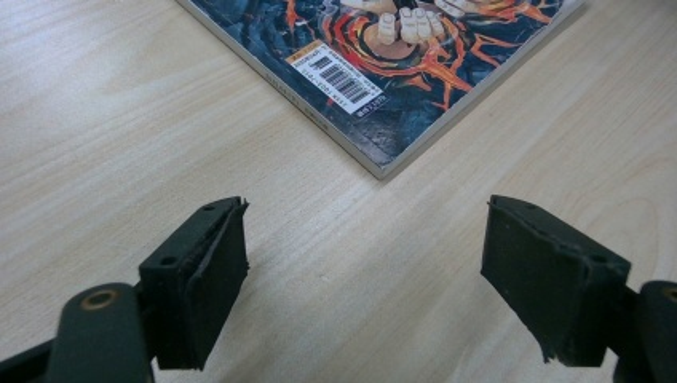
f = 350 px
> What is the distance between the camera and the spot at pixel (332, 161)? A rough figure will do. Reply in plain English.
Maybe 0.14 meters.
> Distance of the spot at pixel (589, 125) from the lens? A rough figure will do. Reply in plain English.
Maybe 0.16 meters.
> What is the direct line distance between the spot at pixel (644, 262) and the spot at pixel (589, 125)? A rough figure will do. Reply in plain English.
About 0.06 meters, straight-line.
> Estimate how far from the lens the spot at pixel (197, 147) is. A rough figure will do. Reply in plain English.
Approximately 0.13 meters.
> Quick one: depth of the spot at pixel (53, 192)? A rough figure will do. Reply in plain English.
It's 0.12 meters away.
> Depth of the spot at pixel (88, 128) from the viewer? A rough figure will do. Reply in plain English.
I'd say 0.13 meters.
> Is the spot at pixel (577, 227) less than 0.2 meters away from where the picture was taken? Answer yes or no.
yes
